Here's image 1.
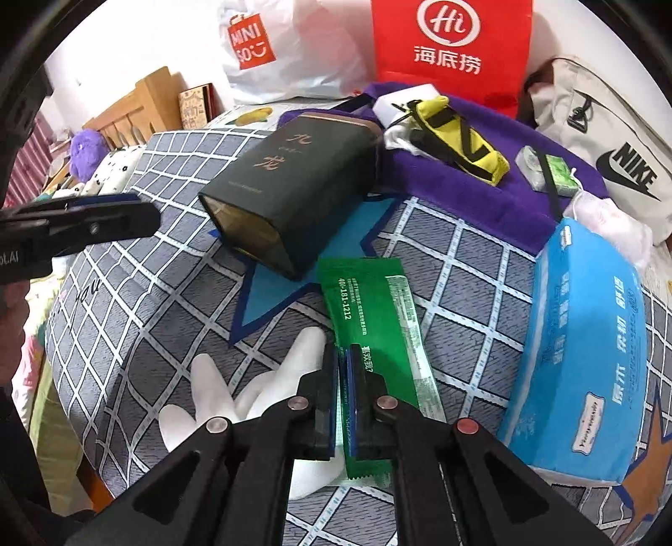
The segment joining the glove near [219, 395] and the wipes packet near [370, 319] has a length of 9.3 cm.
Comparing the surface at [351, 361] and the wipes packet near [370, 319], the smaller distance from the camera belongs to the surface at [351, 361].
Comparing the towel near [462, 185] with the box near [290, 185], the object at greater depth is the towel.
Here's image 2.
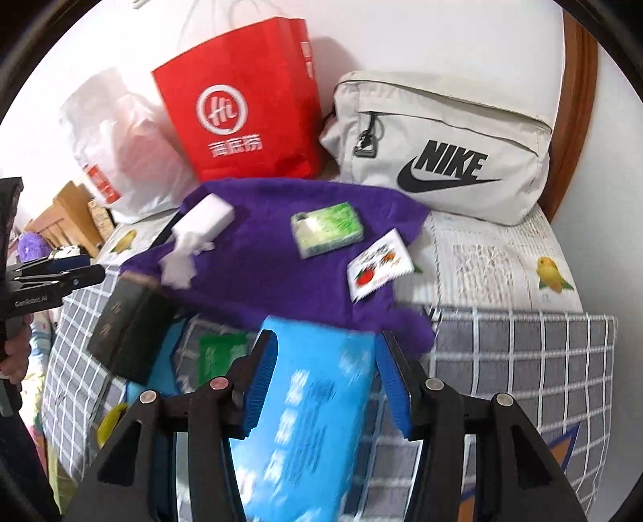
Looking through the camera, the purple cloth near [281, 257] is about 29.3 cm away.
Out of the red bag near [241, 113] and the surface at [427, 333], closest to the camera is the surface at [427, 333].
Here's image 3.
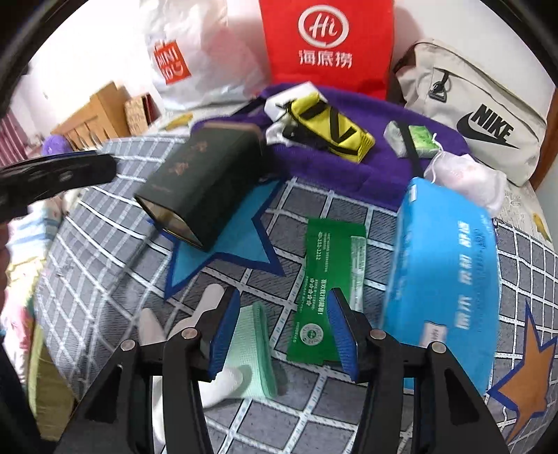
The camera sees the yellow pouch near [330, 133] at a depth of 21.6 cm.
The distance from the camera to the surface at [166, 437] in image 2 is 5.3 cm.
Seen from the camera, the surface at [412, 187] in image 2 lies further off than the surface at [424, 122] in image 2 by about 4.7 cm.
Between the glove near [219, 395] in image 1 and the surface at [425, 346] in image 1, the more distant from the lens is the surface at [425, 346] in image 1.
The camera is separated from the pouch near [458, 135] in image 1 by 19.1 cm.
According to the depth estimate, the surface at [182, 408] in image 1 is 13.2 cm from the camera.
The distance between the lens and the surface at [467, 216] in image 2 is 30.7 cm.
